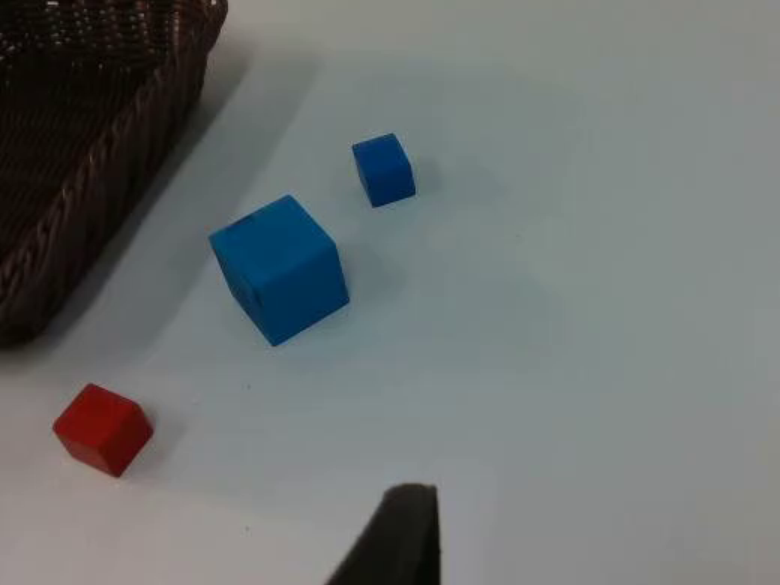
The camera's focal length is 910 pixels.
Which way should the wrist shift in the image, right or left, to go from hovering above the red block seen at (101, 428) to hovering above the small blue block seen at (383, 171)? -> Right.
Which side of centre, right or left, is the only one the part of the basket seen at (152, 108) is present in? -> Left.
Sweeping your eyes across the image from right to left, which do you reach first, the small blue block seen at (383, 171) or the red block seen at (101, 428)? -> The small blue block.
